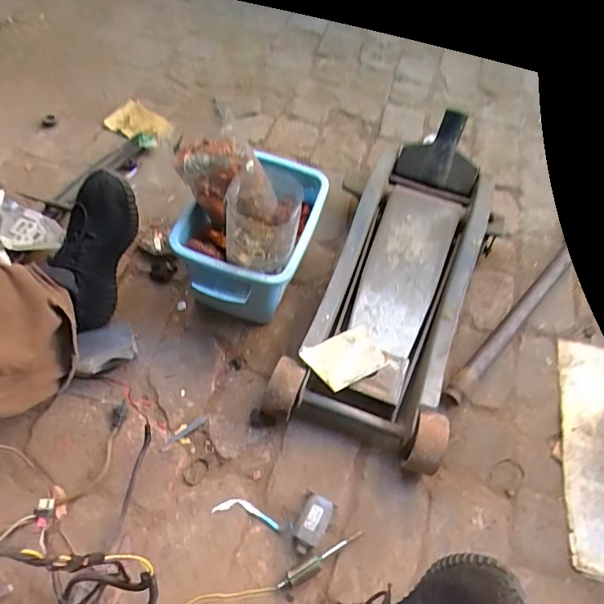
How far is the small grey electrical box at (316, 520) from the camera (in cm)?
61.7
